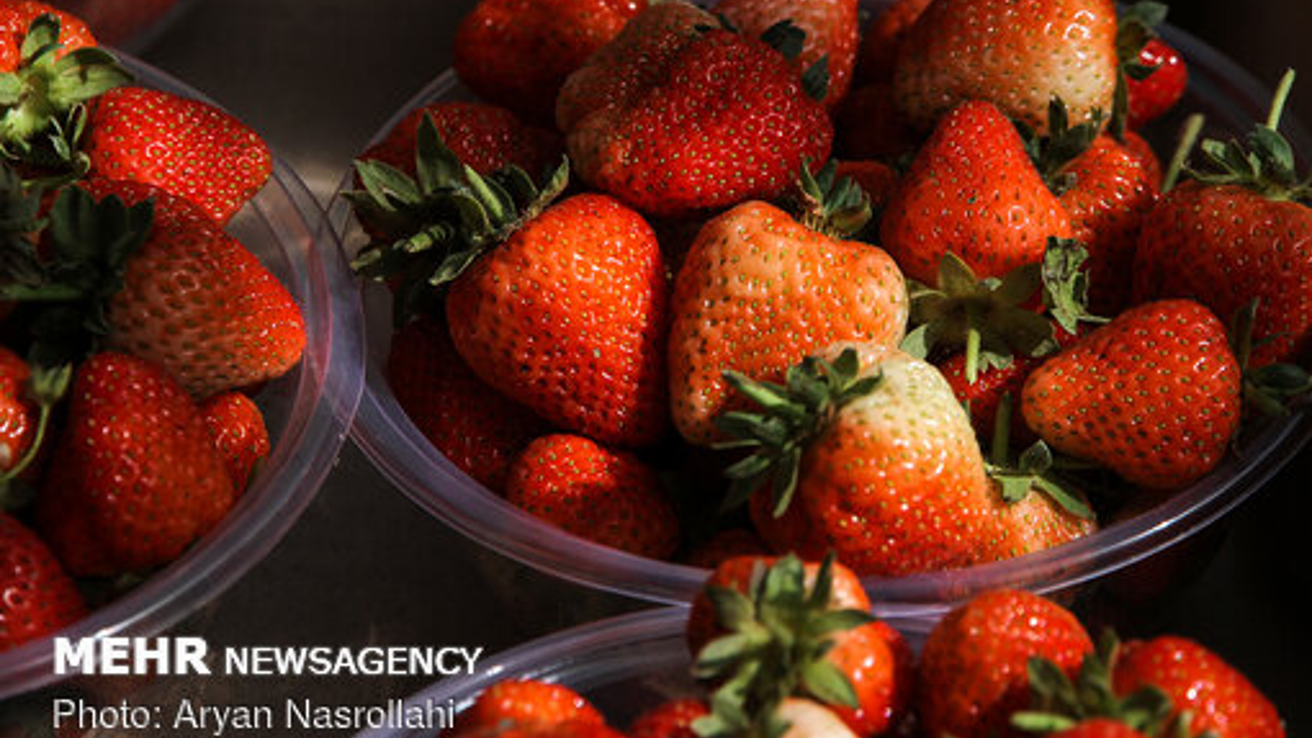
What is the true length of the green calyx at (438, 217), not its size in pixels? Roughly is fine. 4 cm
